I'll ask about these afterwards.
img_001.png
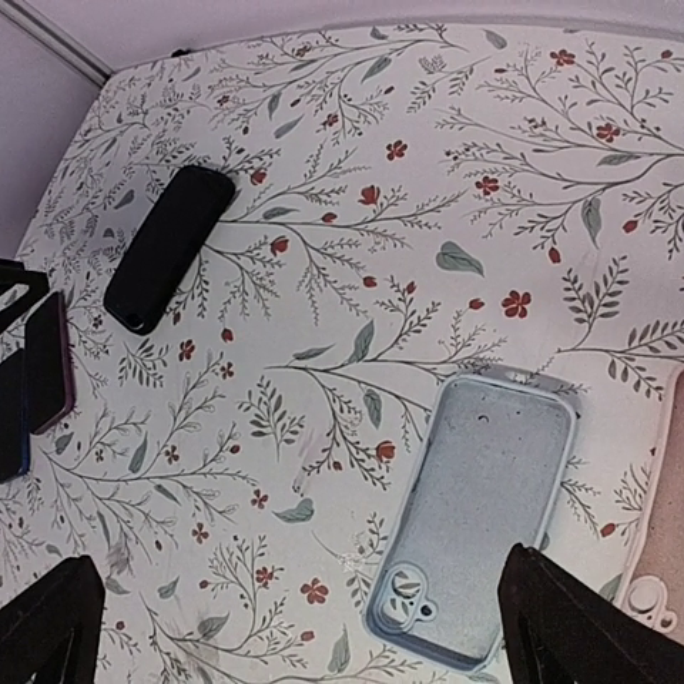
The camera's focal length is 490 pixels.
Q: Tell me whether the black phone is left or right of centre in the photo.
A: left
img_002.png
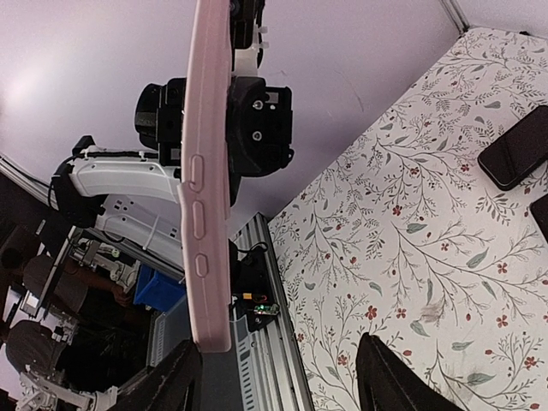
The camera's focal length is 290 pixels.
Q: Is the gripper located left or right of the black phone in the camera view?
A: left
